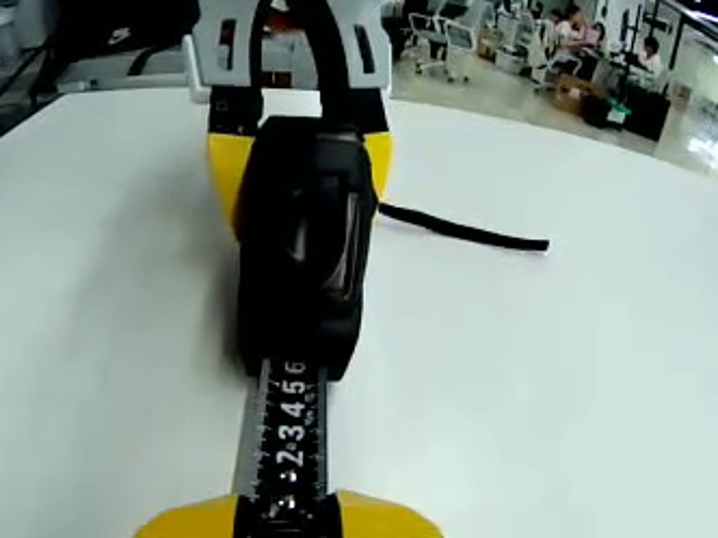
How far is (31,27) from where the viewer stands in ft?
3.051

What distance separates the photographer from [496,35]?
4932mm

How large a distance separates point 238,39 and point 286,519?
18.4 centimetres

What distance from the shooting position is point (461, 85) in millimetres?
4078

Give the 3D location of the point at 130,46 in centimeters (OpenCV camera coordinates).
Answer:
(-51.4, -53.2, 88.3)

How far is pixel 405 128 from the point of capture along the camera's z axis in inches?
17.41

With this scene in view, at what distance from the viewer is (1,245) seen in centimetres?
21.1

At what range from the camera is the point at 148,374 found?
0.164m

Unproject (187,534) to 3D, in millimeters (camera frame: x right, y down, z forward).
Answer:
(-34, 55, 77)

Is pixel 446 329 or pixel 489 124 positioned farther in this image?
pixel 489 124

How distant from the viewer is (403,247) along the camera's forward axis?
0.265 meters

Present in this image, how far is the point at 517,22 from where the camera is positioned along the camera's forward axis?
15.702 ft

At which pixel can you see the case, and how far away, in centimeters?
(306, 240), 14.4 centimeters

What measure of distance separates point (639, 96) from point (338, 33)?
16.648ft

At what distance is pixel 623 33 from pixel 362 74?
19.438 feet

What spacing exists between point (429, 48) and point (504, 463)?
16.083 ft

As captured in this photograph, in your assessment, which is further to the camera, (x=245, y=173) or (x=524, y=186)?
(x=524, y=186)

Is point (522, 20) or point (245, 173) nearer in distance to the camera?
point (245, 173)
